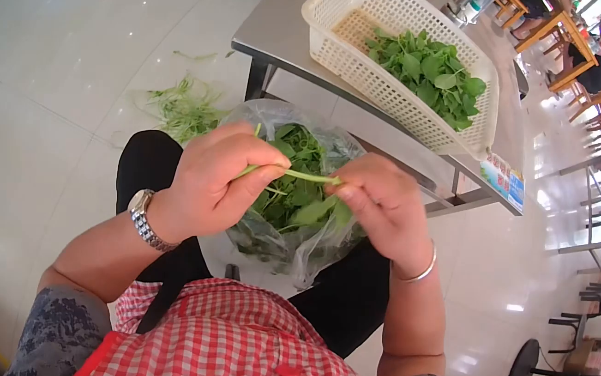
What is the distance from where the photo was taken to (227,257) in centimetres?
86.6

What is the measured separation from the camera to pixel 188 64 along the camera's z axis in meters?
1.017

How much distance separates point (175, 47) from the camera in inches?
40.67

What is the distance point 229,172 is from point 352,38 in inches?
18.43

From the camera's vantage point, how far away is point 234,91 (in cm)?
106.3

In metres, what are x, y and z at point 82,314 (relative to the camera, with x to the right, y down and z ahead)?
(-0.193, 0.117, 0.182)

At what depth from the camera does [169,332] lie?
8.62 inches

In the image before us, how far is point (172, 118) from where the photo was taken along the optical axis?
2.955 feet

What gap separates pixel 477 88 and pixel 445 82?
0.283 feet

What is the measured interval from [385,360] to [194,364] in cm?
29.0

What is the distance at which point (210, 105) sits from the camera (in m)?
0.984

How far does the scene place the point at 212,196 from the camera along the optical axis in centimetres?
20.0

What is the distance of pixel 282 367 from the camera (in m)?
0.238

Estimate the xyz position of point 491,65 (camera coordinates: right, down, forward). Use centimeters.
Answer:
(42.7, -26.0, 47.6)

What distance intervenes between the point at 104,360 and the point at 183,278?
299 mm

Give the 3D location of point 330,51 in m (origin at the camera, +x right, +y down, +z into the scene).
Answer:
(0.052, -0.217, 0.418)

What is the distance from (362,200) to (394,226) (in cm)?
3.9
